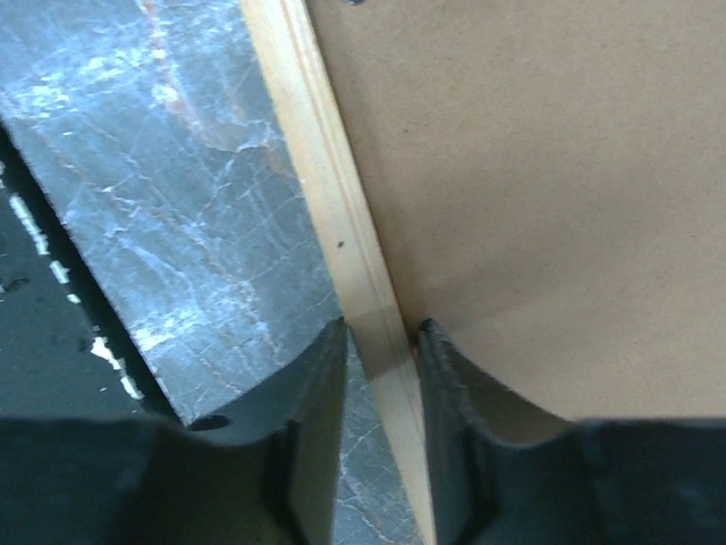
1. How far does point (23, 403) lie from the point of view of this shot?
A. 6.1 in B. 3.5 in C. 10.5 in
A
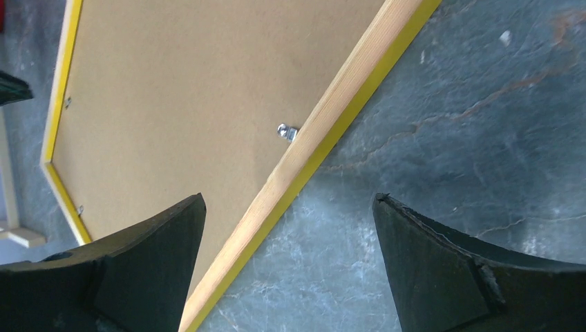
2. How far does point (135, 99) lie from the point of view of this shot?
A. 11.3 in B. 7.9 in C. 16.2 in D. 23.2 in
A
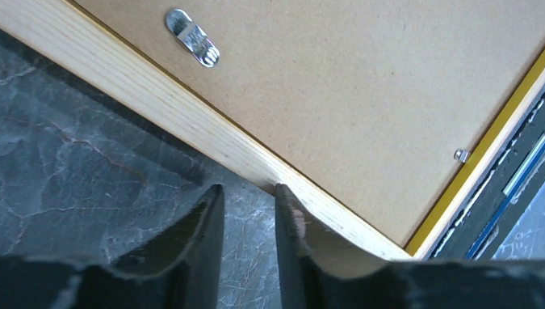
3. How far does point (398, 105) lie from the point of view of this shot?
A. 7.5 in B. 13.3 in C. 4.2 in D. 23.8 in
A
